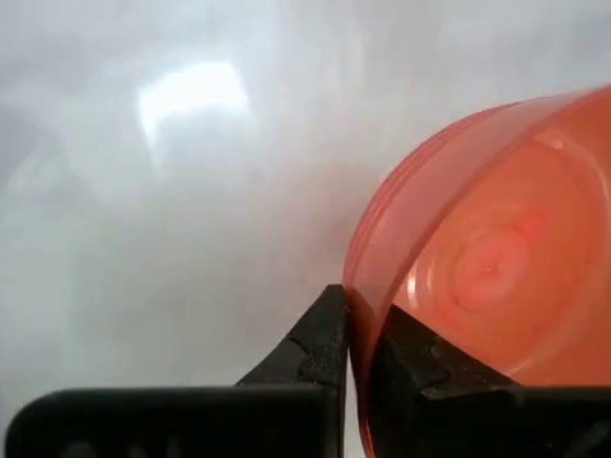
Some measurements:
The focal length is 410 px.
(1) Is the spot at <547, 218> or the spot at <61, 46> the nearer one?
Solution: the spot at <547, 218>
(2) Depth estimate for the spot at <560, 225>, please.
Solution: 0.13 metres
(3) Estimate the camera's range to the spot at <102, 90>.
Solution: 0.16 metres
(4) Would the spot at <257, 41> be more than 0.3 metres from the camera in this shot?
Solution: no
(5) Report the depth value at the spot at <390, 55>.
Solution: 0.18 metres
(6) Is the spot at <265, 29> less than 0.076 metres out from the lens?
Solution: no
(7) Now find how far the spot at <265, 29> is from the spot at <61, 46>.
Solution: 0.08 metres
